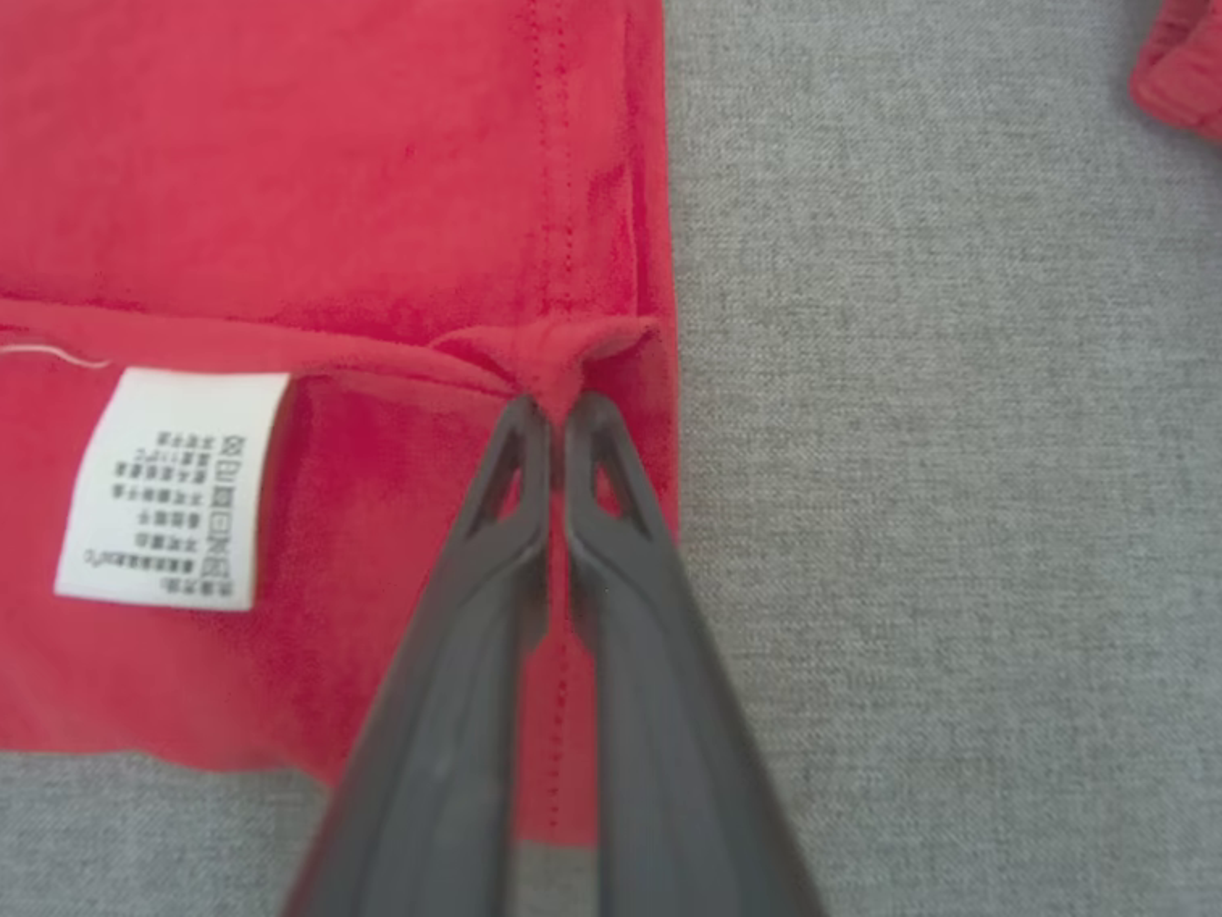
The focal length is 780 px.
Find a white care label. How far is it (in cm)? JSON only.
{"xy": [173, 488], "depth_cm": 10.3}
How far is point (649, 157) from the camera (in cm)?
14.3
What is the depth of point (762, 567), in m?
0.128
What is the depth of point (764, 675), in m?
0.124
